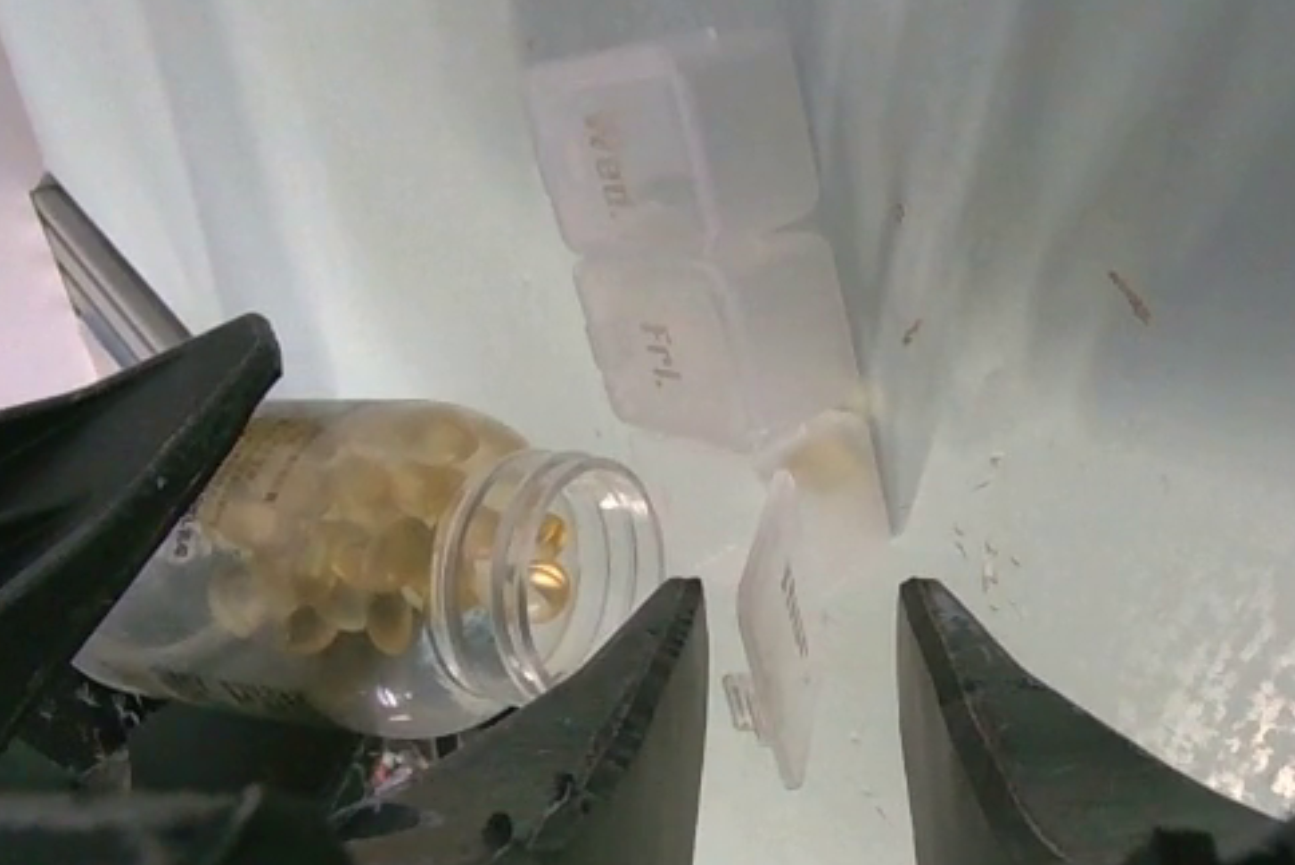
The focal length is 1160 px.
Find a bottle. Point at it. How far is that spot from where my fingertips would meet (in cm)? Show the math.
Where the fingertips would meet: pixel (802, 598), depth ≈ 14.9 cm
Bottle: pixel (400, 569), depth ≈ 15.6 cm
Ahead = object depth − fingertip depth = 15.6 − 14.9 = 0.7 cm
Right of the fingertips ≈ -5.5 cm
Down from the fingertips ≈ -0.3 cm
Straight-line distance = √(ahead² + right² + down²) = √(0.7² + (-5.5)² + (-0.3)²) = 5.6 cm
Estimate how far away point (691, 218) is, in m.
0.161
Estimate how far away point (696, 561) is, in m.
0.233
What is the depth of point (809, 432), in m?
0.179
